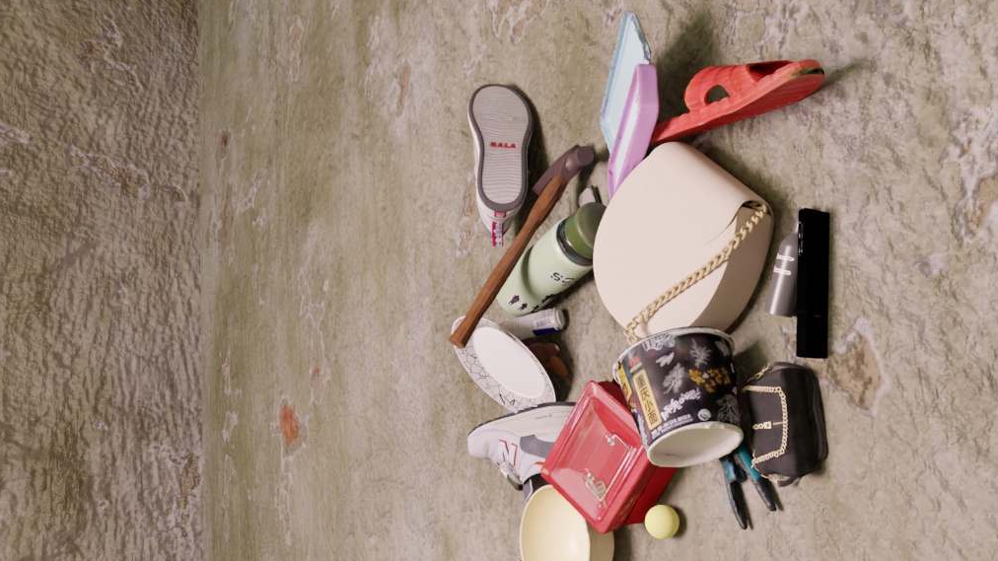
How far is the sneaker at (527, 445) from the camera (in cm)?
126.4
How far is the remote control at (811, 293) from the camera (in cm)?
91.4
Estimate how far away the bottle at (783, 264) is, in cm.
94.0
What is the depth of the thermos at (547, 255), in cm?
122.2
